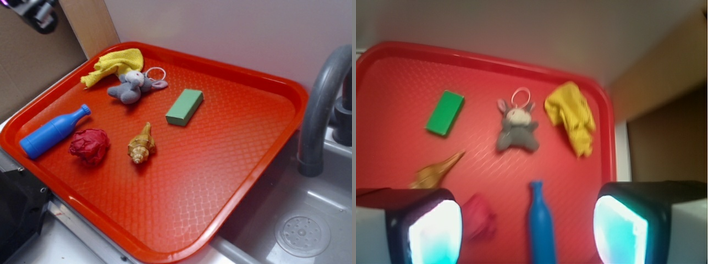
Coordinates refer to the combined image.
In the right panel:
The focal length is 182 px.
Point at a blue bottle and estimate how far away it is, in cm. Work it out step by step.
Pixel: (541, 223)
Opposite edges: (528, 223), (552, 222)
Apparent span = sqrt((552 - 528)**2 + (223 - 222)**2) = 24 px
True span ~ 3.1 cm
Depth = focal length * true span / apparent span = 182 * 3.1 / 24 = 23.5 cm
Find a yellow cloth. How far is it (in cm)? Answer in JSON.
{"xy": [571, 116], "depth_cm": 26.0}
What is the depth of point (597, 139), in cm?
29.3
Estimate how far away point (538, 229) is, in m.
0.222
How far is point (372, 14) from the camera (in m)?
0.218
